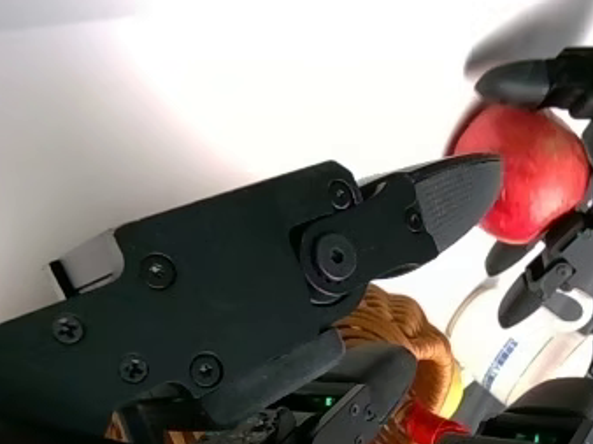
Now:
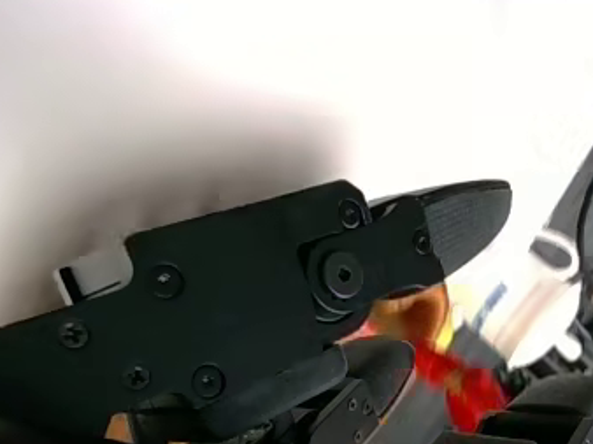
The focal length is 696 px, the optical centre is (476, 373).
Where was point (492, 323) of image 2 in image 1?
[502, 382]
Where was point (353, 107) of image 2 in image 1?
[348, 163]
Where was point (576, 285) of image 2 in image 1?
[588, 337]
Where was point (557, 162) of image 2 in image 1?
hidden
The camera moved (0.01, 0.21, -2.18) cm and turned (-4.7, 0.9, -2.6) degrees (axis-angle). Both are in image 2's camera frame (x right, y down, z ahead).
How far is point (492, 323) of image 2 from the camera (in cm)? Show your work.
Match in image 1: (502, 382)
Lens distortion: small
With the camera's turn undone = (502, 382) rotated by (4.7, -0.9, 2.6) degrees = (492, 326)
Shift in y = 326 - 323 = 3 px, too small to triangulate
Depth by eye ≈ 55.7 cm
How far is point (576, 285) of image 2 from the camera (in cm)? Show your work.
Match in image 1: (588, 337)
Lens distortion: small
With the camera's turn undone = (588, 337) rotated by (4.7, -0.9, 2.6) degrees = (580, 284)
Shift in x = 580 - 576 = 4 px, too small to triangulate
Depth by eye ≈ 56.3 cm
